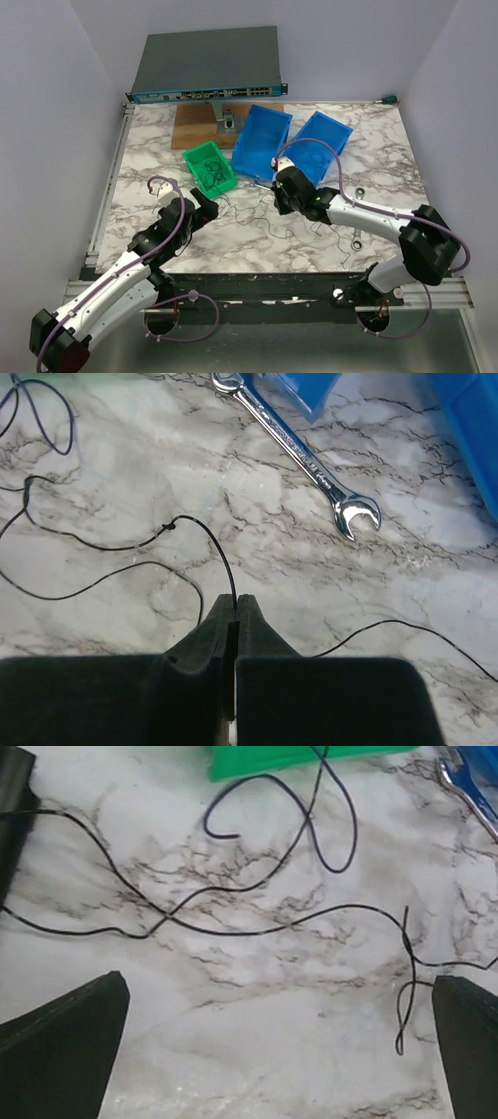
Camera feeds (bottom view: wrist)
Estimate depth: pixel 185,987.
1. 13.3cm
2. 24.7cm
2
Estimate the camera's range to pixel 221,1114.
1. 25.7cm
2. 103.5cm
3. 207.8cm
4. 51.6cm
1
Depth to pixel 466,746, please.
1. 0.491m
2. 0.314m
2
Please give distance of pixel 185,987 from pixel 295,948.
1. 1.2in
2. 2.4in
2
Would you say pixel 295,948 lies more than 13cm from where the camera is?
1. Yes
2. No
1
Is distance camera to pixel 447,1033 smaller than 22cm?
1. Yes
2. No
1
